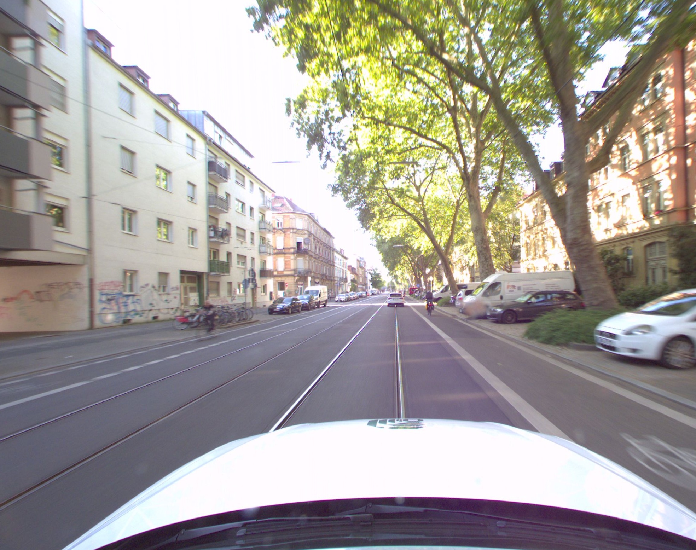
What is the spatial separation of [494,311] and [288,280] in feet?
154

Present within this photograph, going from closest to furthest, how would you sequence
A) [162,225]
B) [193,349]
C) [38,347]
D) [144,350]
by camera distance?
[193,349] < [144,350] < [38,347] < [162,225]

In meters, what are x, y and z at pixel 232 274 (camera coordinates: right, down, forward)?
(-10.46, -0.01, 33.76)

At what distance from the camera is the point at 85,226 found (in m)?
18.8

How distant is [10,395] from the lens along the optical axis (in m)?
6.80

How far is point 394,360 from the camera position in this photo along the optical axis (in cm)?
742

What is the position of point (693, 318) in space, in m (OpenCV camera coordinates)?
(6.46, 0.79, 5.59)

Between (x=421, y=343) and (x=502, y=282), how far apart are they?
390 inches

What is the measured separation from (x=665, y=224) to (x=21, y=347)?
3102cm

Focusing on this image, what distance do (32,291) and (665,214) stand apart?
34.5 m

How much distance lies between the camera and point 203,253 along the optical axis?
94.4ft

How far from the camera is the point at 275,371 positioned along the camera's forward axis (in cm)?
700

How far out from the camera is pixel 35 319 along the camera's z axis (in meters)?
18.8

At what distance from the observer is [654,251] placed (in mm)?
19495

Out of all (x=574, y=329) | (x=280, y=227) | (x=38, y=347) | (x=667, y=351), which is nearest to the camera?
(x=667, y=351)

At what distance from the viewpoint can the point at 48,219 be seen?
50.2ft

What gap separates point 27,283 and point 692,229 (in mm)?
32230

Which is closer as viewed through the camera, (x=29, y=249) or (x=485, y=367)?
(x=485, y=367)

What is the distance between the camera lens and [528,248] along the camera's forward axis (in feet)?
135

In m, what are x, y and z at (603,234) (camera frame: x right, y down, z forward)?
(19.93, -3.12, 24.43)

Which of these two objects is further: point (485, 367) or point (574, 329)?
point (574, 329)

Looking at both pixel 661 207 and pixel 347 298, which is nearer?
pixel 661 207

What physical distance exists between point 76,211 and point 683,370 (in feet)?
76.6
